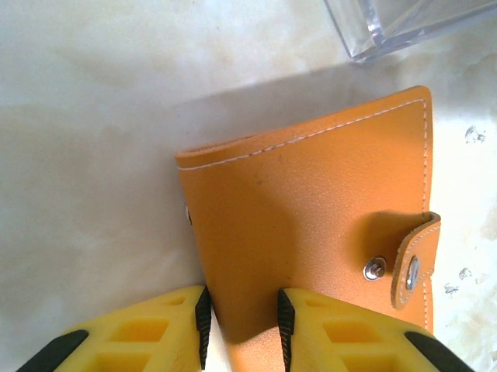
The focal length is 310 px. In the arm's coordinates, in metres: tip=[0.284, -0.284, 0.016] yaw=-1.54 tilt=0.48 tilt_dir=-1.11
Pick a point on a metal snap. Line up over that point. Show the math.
Metal snap: pixel (375, 267)
Going straight down, the gripper lands at: (246, 299)
Gap right in the picture ≈ 0.039 m
Gap up in the picture ≈ 0.008 m
Picture right, in the arm's axes = (cos(yaw), sin(yaw)) = (cos(-1.54), sin(-1.54)) = (0.031, -1.000)
Picture up, in the arm's axes = (-sin(yaw), cos(yaw)) = (1.000, 0.031)
Move = gap right × picture right + gap up × picture up = 0.039 × (0.031, -1.000) + 0.008 × (1.000, 0.031) = (0.009, -0.039) m
Goal = tip + move = (0.284, -0.284) + (0.009, -0.039) = (0.293, -0.323) m
Distance to move = √(0.009² + (-0.039)²) = 0.040 m
Lined up to begin with (within 0.02 m)? 0.040 ≥ 0.02, so no
